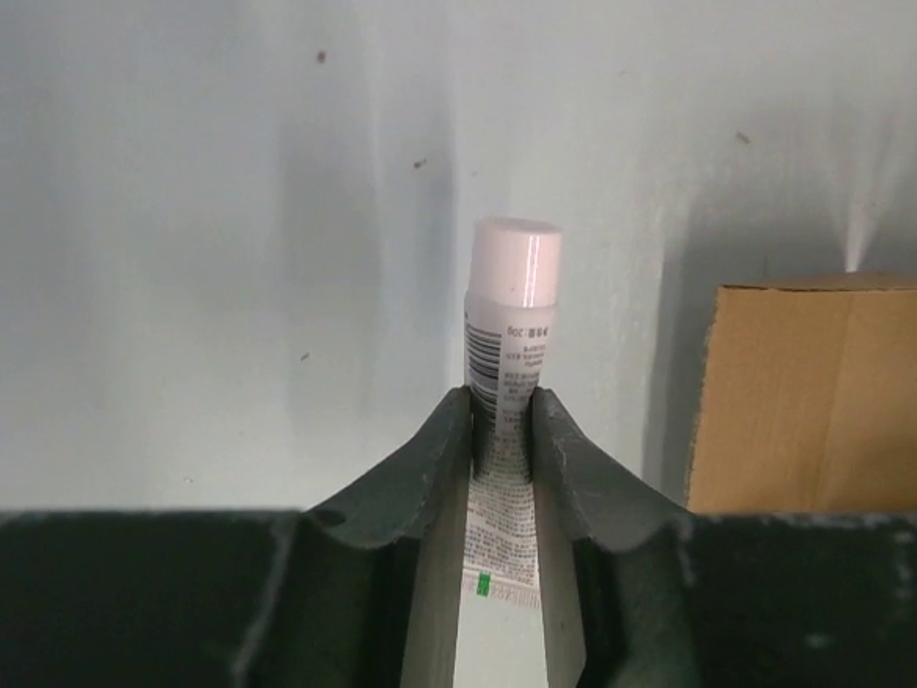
[request] fingertips—the brown box near (855, 386) distance?
[reply] 0.140 meters.
[request] fingertips—the pink cap near (518, 253) distance?
[reply] 0.038 meters.
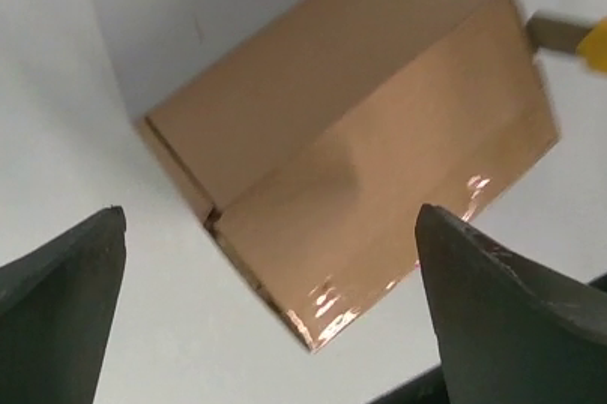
[request] fingertips—the box near (388, 98) distance?
[reply] 0.047 meters.
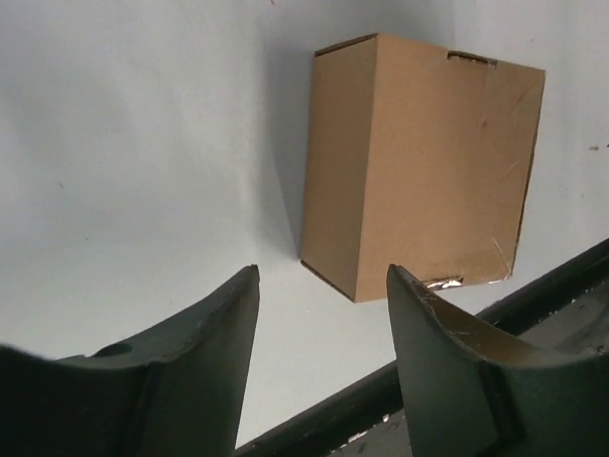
[request] fingertips—the box near (419, 156) distance?
[reply] 0.065 meters.
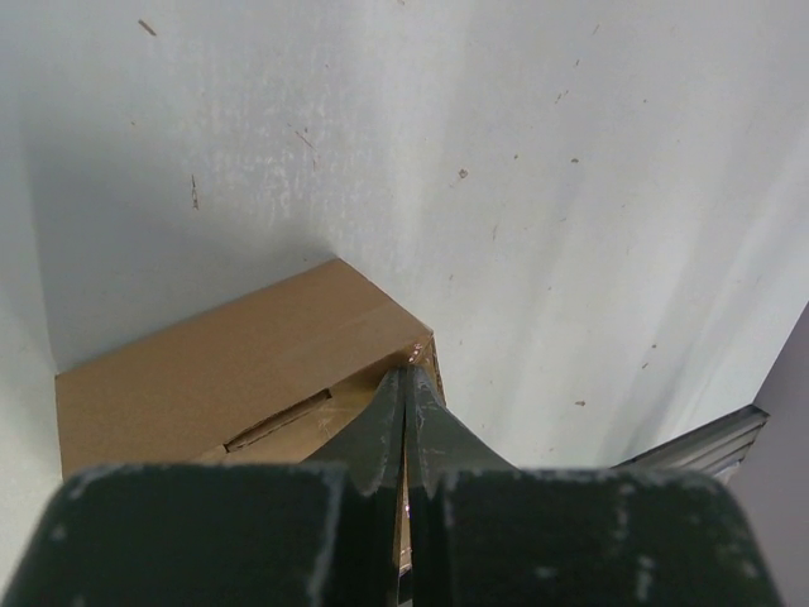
[request] fingertips—the box near (259, 378) distance?
[reply] 0.042 meters.
